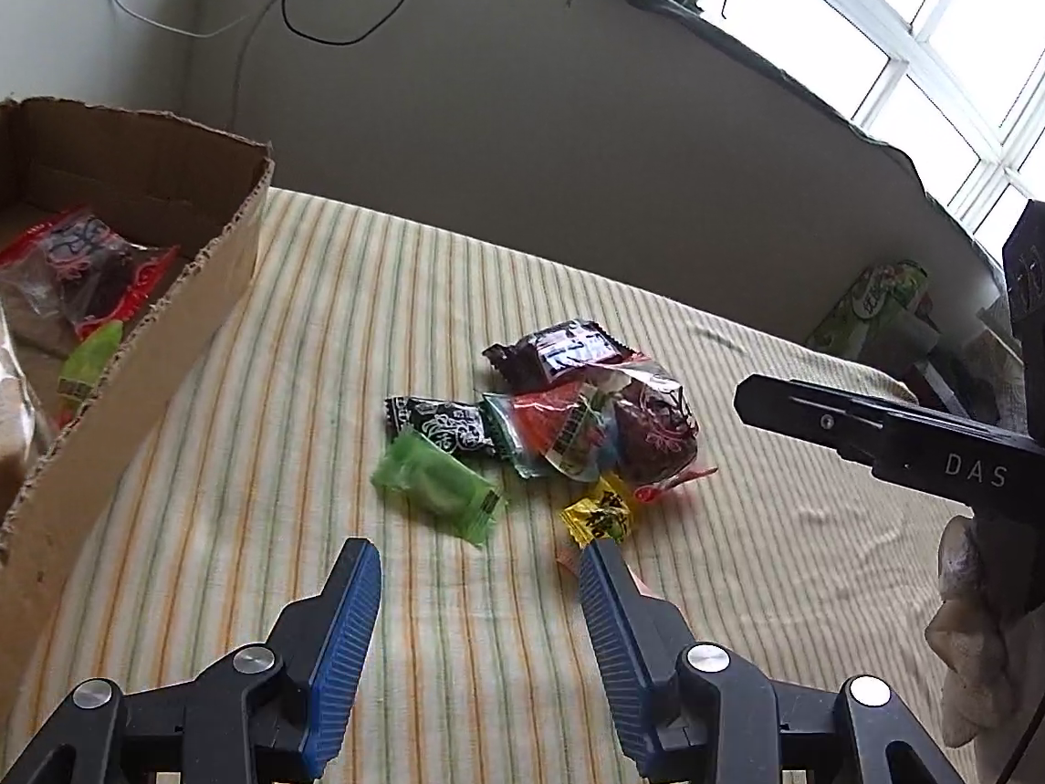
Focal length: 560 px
In the actual world, the small green-wrapped candy at (437, 488) is how far from the open brown cardboard box at (145, 386)? No need to be exact.
=> ~4 in.
How long would the small green-wrapped candy at (437, 488) be if I held it up to a ruler? No need to be exact.
=> ~2 in.
the small green-wrapped candy at (437, 488) how wide
No need to be exact.
=> ~1 in.
